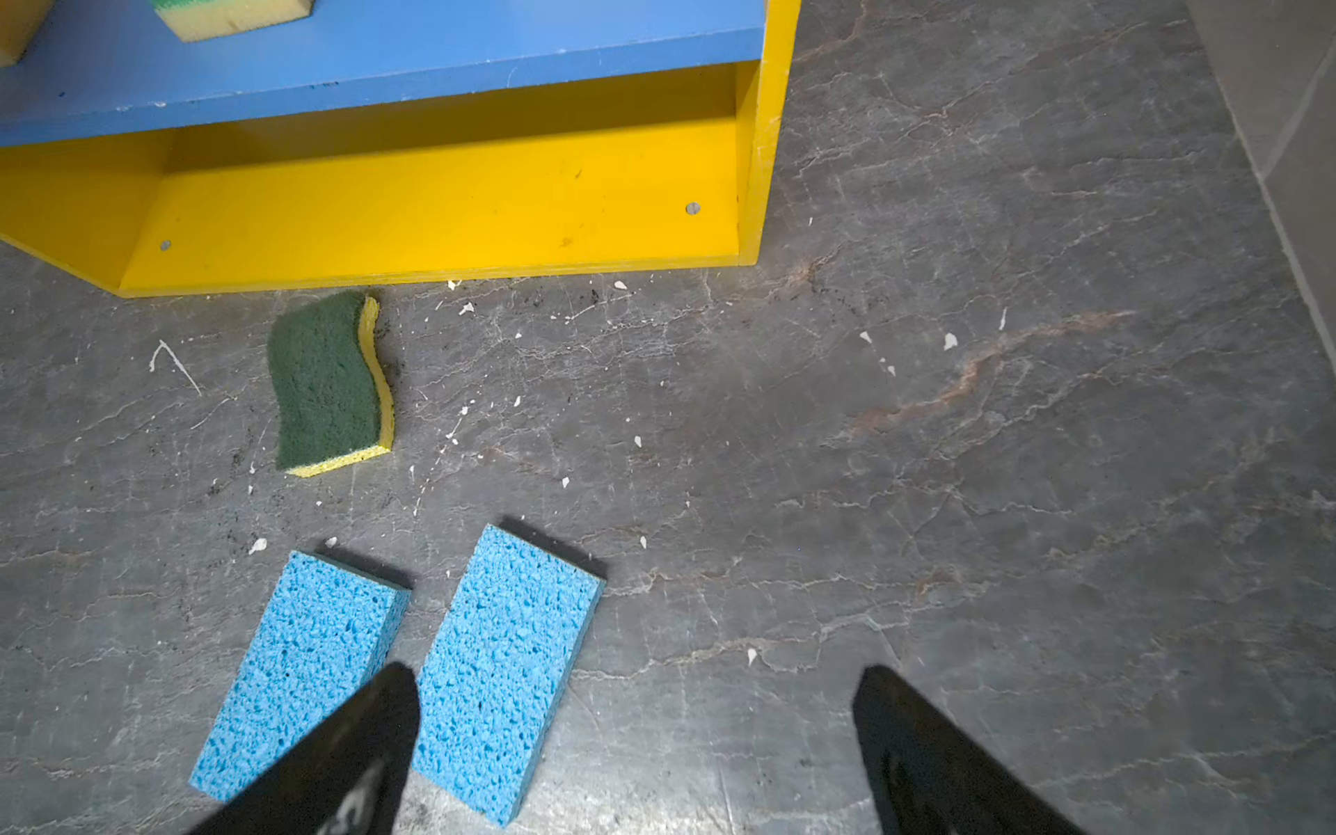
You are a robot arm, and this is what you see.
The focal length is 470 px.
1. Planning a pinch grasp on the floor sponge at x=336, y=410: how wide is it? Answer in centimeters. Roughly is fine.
Approximately 8 centimeters.
